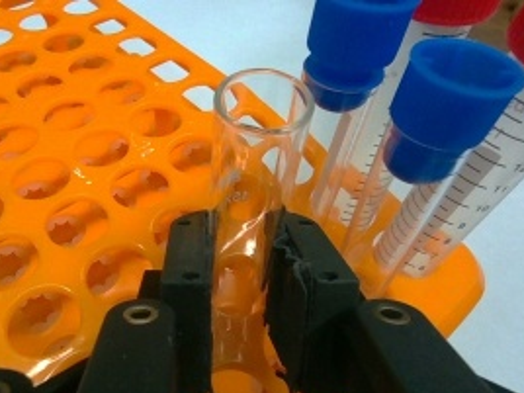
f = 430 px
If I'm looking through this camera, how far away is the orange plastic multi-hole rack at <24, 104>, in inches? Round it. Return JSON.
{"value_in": 6}
